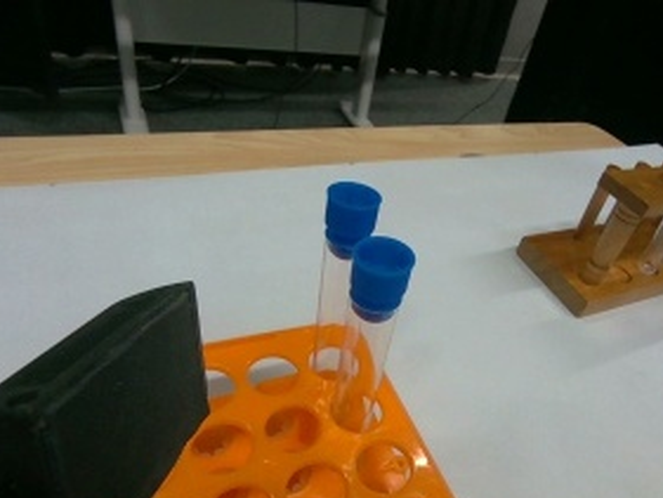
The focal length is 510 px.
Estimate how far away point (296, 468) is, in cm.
15.6
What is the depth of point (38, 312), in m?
0.236
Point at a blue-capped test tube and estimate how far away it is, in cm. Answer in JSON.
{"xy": [383, 256], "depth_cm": 13.7}
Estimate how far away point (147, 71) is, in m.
1.843
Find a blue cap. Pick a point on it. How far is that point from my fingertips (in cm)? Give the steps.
Where the fingertips would meet: pixel (449, 318), depth ≈ 11.4 cm
Blue cap: pixel (352, 197), depth ≈ 15.2 cm
Ahead = object depth − fingertip depth = 15.2 − 11.4 = 3.8 cm
Right of the fingertips ≈ -2.5 cm
Down from the fingertips ≈ -3.3 cm
Total distance = √(ahead² + right² + down²) = √(3.8² + (-2.5)² + (-3.3)²) = 5.6 cm
